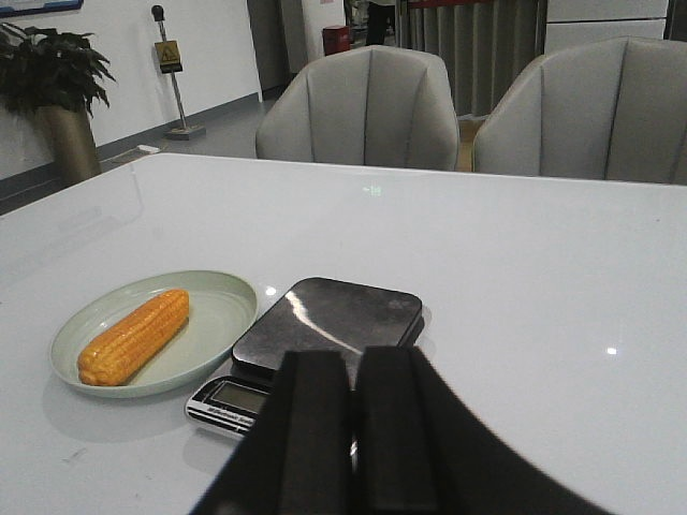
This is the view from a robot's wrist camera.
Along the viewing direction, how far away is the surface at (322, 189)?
897 millimetres
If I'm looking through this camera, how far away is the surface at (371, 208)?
801 millimetres
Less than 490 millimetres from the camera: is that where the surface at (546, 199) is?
no
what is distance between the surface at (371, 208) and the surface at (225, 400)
444 millimetres
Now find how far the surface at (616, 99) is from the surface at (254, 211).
733 millimetres
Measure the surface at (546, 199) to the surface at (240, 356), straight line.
528 millimetres
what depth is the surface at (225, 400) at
418 millimetres
